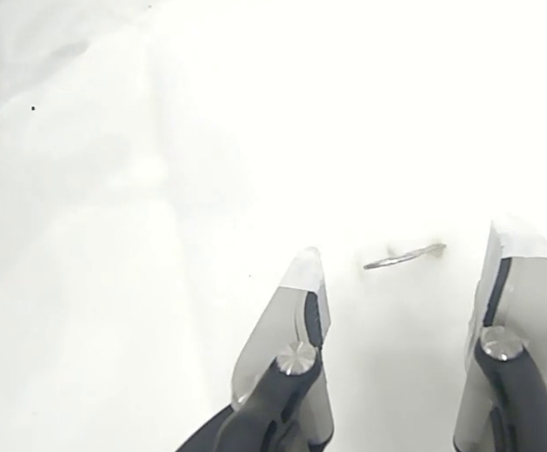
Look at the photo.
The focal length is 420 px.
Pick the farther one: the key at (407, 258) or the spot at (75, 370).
The spot at (75, 370)
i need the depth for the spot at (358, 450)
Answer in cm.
13.6 centimeters
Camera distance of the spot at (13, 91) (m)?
0.277 meters
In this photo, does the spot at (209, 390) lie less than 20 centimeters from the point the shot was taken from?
Yep
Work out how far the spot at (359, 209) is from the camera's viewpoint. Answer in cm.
16.2 centimeters
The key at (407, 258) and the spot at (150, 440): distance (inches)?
5.0 inches
